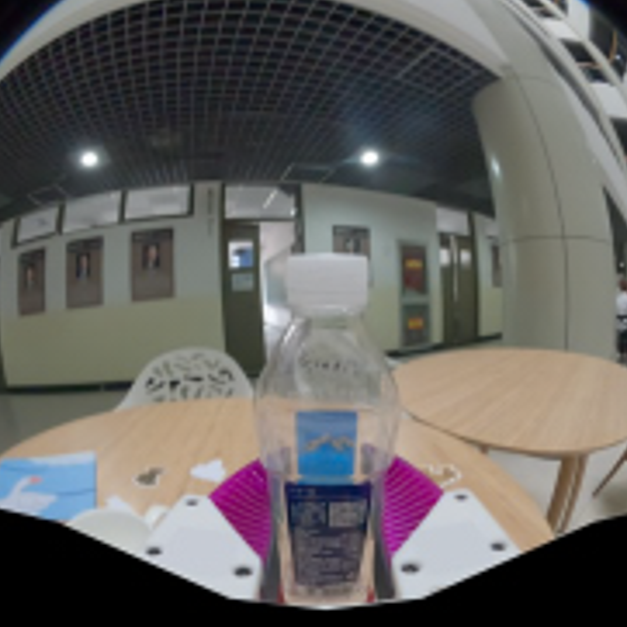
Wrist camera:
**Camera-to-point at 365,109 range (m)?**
2.06

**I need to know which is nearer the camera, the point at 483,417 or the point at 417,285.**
point at 483,417

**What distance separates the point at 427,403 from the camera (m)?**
0.61

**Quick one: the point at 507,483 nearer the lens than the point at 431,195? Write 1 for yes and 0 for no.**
1

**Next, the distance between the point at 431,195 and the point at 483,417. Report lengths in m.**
4.72

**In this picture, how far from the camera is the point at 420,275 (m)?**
4.76

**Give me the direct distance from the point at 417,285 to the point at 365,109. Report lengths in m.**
3.23

